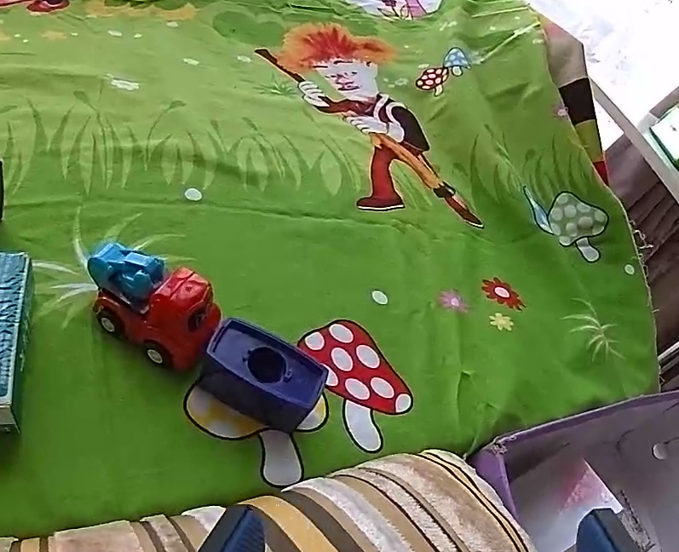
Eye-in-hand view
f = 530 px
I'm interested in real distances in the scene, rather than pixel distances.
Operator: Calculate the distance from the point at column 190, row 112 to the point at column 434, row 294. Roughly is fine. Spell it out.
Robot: Eight inches.
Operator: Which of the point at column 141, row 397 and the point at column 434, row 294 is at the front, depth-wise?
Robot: The point at column 141, row 397.
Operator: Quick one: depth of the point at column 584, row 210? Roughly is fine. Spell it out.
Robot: Seventeen inches.
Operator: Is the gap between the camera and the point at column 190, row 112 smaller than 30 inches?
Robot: Yes.
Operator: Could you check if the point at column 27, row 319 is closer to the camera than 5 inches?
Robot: No.
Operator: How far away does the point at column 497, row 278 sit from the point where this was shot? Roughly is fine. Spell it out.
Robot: Fifteen inches.
